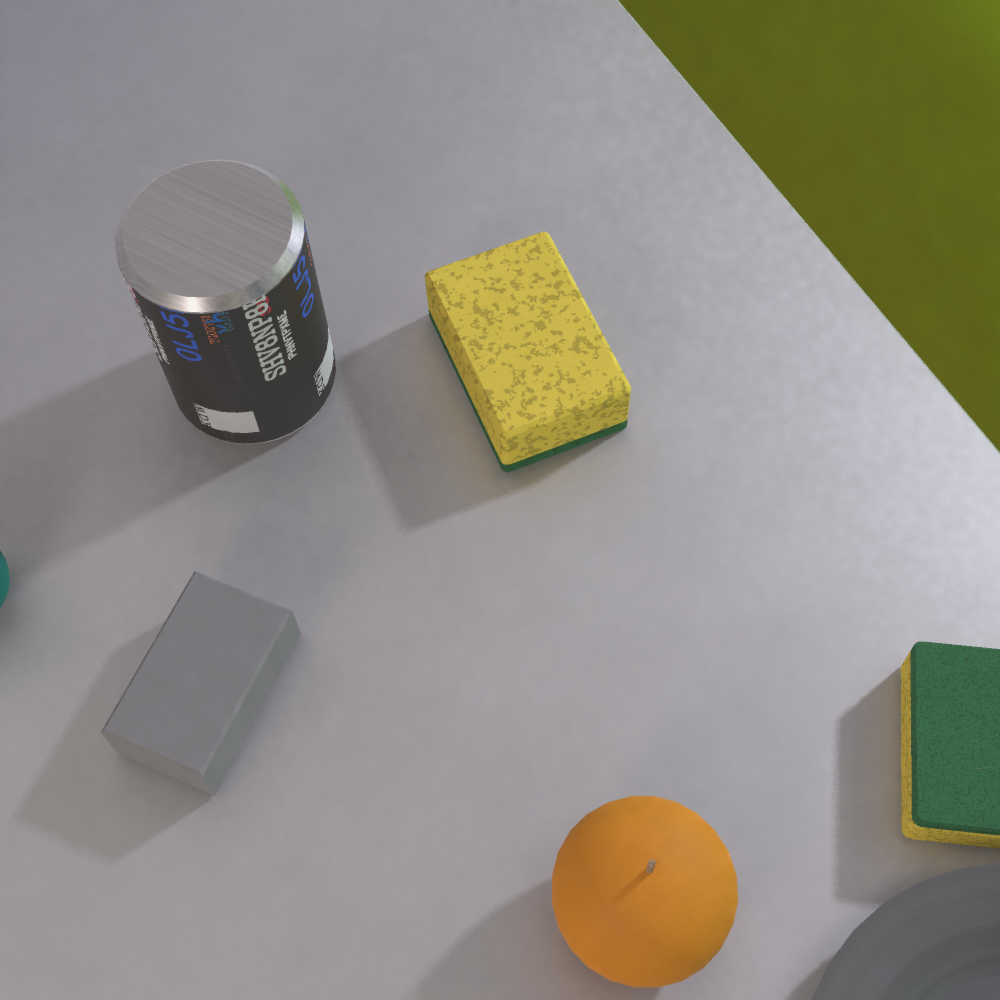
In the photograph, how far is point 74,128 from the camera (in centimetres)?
74.1

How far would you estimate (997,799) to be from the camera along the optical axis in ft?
1.803

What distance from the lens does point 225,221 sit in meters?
0.574

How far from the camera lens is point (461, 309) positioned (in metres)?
0.645

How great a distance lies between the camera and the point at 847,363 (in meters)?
0.667

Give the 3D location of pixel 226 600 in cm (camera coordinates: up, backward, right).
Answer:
(-4.0, -59.0, -10.9)

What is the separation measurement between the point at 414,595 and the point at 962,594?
0.750 feet

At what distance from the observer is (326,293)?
2.268ft

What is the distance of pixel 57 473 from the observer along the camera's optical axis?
650 millimetres

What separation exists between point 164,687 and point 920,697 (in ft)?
0.960

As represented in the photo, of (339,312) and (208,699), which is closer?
(208,699)

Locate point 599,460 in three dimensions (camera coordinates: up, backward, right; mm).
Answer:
(17, -647, 44)

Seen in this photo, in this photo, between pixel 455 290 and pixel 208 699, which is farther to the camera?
pixel 455 290

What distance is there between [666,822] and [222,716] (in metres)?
0.176

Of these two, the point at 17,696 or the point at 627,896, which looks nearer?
the point at 627,896

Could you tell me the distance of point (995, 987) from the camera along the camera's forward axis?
0.539 meters

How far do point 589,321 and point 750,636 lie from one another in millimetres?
152
